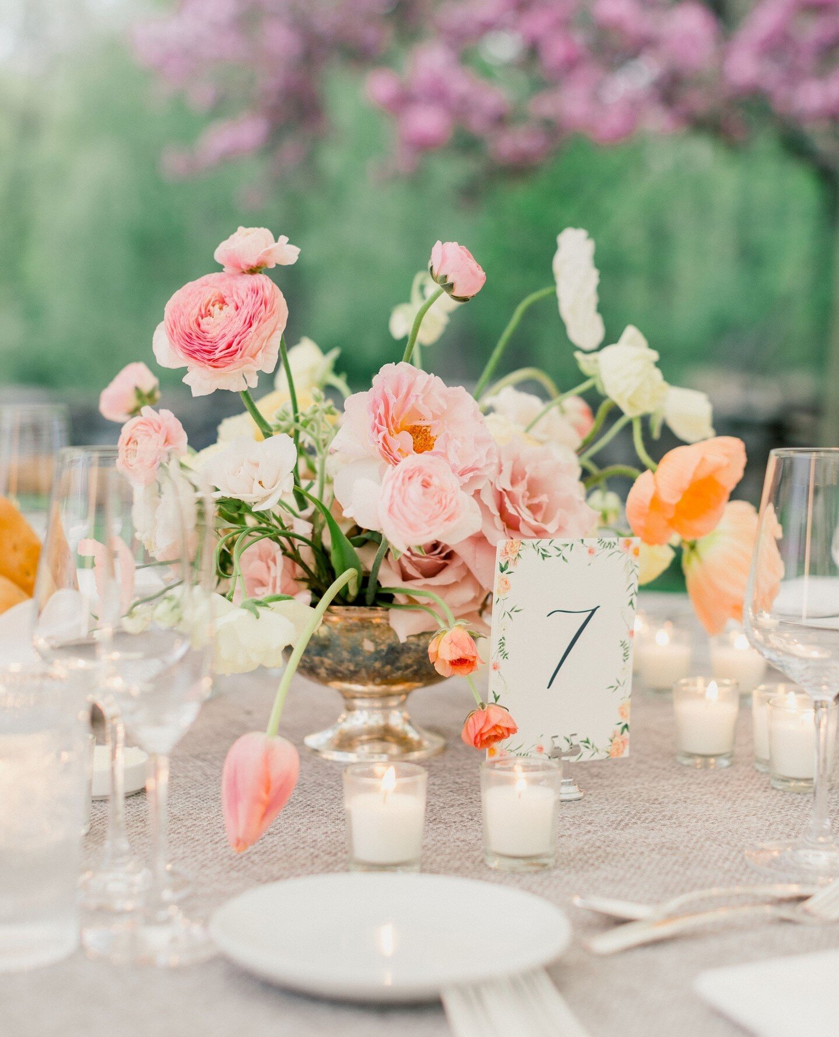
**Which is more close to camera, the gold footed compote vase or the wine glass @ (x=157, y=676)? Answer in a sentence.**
The wine glass is nearer the lens.

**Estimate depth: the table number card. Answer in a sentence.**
It's roughly 1.168 m from the lens.

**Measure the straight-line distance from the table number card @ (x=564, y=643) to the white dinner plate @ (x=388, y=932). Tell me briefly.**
Somewhere around 0.326 m.

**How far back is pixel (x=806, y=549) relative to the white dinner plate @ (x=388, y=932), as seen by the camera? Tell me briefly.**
Estimated 0.135 m.

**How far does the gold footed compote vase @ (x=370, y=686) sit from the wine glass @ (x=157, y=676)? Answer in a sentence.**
It's about 0.327 m.

